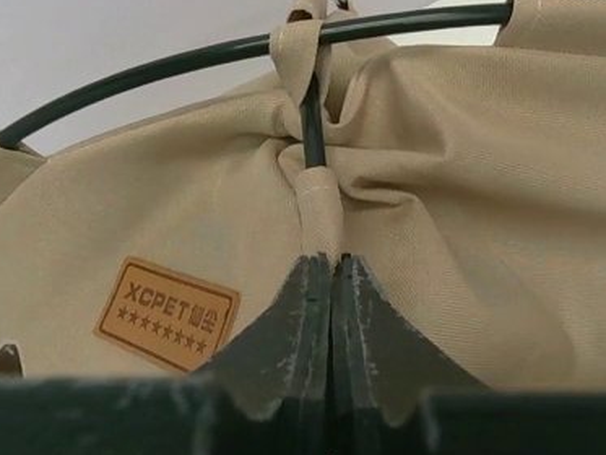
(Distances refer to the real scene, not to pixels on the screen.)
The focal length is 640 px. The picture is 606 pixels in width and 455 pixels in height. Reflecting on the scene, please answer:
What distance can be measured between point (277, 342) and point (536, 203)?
0.11m

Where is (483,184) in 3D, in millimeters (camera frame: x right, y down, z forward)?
(50, -12, 174)

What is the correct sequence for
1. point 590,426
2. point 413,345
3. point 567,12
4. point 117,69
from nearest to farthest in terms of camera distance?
point 590,426 → point 413,345 → point 567,12 → point 117,69

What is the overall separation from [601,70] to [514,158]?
0.04m

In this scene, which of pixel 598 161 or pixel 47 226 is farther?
pixel 47 226

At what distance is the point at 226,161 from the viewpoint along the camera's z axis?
0.639 feet

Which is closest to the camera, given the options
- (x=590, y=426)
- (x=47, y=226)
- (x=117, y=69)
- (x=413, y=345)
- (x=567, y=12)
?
(x=590, y=426)

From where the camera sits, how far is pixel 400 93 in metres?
0.18

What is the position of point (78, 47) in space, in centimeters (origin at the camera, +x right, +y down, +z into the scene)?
(-17.9, -14.4, 50.9)

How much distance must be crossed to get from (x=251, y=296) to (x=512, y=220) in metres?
0.08

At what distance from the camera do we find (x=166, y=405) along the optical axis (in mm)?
35

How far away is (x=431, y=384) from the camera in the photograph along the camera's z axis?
0.08 metres

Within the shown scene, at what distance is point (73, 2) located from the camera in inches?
18.64

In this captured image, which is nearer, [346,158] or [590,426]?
[590,426]

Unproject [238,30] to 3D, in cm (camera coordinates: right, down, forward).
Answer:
(-5.6, -17.0, 54.1)

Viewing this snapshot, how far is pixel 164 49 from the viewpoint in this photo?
0.53 m

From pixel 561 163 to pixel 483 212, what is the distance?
0.084 feet

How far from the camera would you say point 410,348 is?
0.295ft

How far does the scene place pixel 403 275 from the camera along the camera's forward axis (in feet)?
0.54

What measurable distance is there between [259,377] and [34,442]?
48 millimetres

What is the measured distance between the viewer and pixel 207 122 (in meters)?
0.19

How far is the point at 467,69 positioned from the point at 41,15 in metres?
0.40

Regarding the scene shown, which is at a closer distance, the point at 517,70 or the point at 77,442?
the point at 77,442
